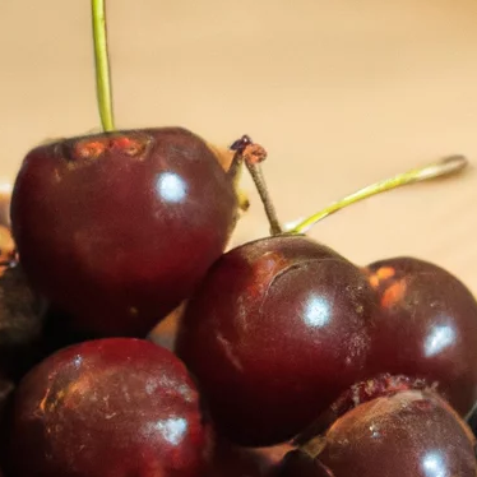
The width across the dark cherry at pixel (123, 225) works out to 2.5 centimeters.
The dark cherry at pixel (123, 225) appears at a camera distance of 23.1 centimeters.
